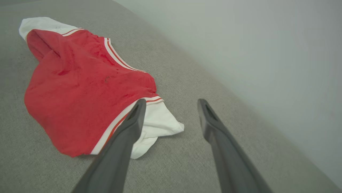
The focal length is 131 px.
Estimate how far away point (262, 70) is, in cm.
43.4
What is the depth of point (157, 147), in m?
0.223
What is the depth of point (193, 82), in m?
0.350
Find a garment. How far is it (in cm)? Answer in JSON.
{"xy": [80, 91], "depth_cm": 20.0}
